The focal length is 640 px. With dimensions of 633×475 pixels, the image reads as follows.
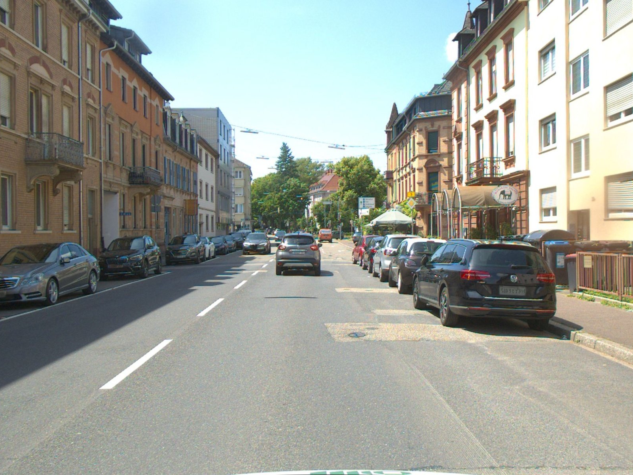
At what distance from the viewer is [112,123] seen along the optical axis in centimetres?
3329

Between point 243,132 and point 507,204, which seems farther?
point 243,132

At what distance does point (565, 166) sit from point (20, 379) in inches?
830

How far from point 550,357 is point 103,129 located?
2792cm

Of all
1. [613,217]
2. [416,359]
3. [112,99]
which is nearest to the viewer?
[416,359]

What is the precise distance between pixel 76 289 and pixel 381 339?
10.6 m

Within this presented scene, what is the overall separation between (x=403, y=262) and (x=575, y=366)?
9.76 meters

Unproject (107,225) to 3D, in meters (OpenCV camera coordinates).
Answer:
(-11.16, -0.62, 34.35)

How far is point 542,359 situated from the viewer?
8.11 m

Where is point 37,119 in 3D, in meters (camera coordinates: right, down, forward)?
(-10.62, -4.28, 24.47)

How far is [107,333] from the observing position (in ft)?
33.9

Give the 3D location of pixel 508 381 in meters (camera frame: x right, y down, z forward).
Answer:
(2.07, 1.48, 6.86)

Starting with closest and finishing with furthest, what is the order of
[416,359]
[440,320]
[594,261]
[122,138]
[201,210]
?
1. [416,359]
2. [440,320]
3. [594,261]
4. [122,138]
5. [201,210]

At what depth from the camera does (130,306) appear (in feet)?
47.0

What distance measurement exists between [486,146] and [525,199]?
6.87 metres

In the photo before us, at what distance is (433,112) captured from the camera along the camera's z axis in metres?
55.2

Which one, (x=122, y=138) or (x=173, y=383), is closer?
(x=173, y=383)

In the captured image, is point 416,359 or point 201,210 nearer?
point 416,359

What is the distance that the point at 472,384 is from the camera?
6708mm

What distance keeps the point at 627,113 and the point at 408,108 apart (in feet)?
133

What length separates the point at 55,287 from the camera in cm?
1558

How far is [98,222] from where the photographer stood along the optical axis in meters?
30.9

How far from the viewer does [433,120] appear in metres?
55.0
